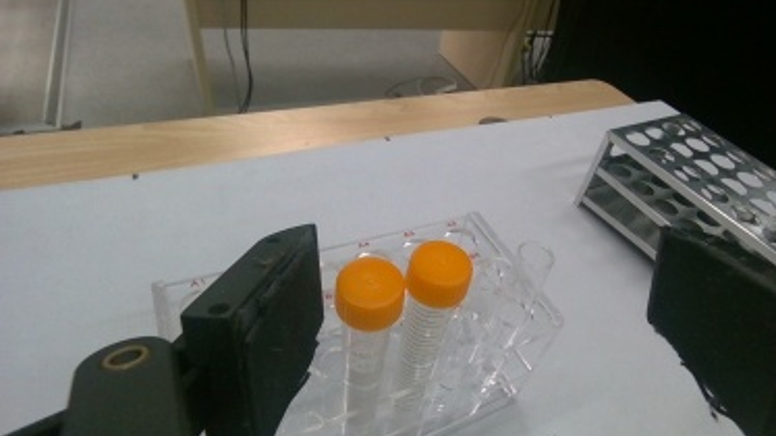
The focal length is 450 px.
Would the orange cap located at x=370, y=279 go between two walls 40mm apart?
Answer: yes
